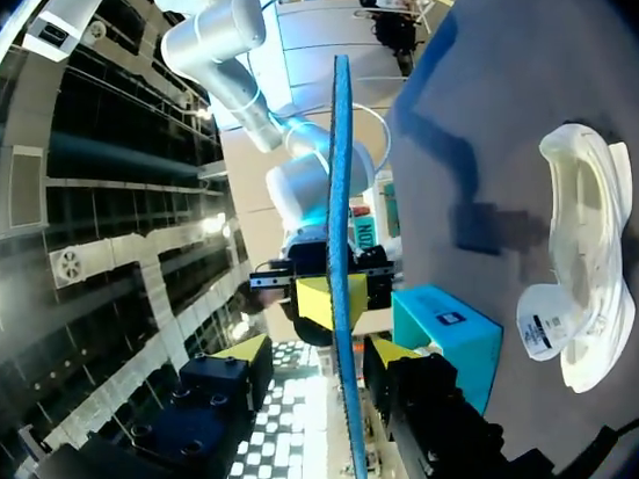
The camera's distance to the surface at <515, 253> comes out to 0.32 meters.
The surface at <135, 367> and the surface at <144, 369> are 0.29 meters apart.
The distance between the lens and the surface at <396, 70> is 1.95 meters.
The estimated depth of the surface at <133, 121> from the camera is 3.85 meters.
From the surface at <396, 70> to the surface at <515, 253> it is 2.42 meters.
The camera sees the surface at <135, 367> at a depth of 3.32 meters.
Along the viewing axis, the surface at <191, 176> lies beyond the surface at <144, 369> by 2.69 meters.
